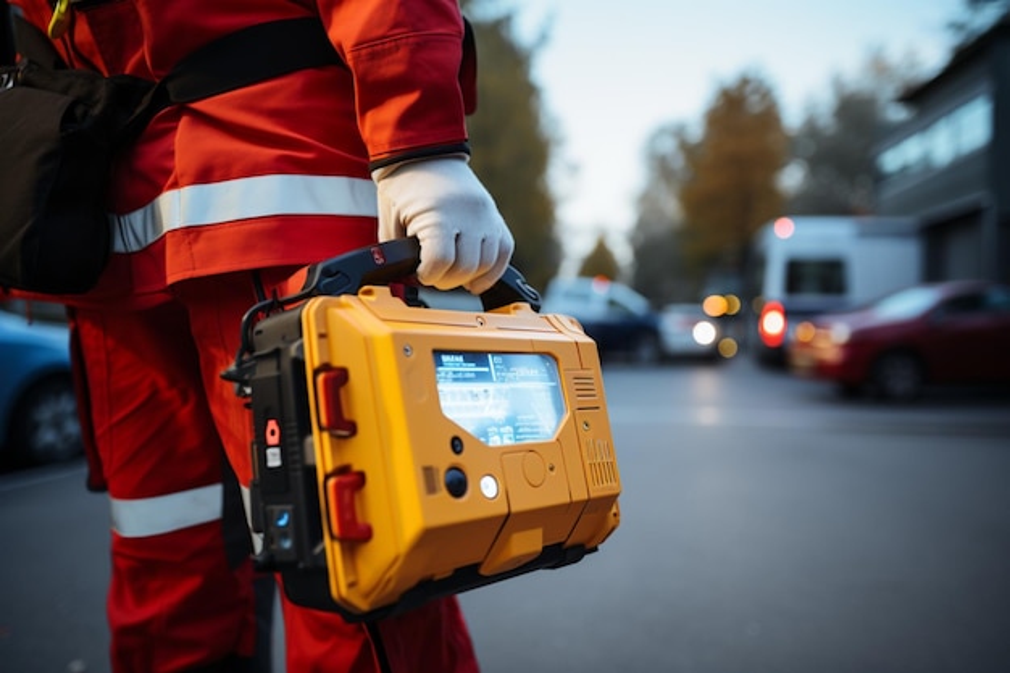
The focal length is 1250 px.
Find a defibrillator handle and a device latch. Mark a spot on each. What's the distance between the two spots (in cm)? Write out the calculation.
Defibrillator handle: at (367, 275), depth: about 103.1 cm
Device latch: at (333, 402), depth: about 94.2 cm
Offset across the image: about 10.1 cm
Depth offset = 103.1 - 94.2 = 8.9 cm
Distance = sqrt(offset across the image^2 + depth offset^2) = sqrt(10.1^2 + 8.9^2) = 13.5 cm
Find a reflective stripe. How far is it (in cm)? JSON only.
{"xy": [242, 205], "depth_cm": 108.2}
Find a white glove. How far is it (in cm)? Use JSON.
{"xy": [446, 221], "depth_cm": 105.7}
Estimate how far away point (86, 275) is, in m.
1.144
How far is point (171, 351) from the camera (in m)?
1.247
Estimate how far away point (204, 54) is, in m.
1.121
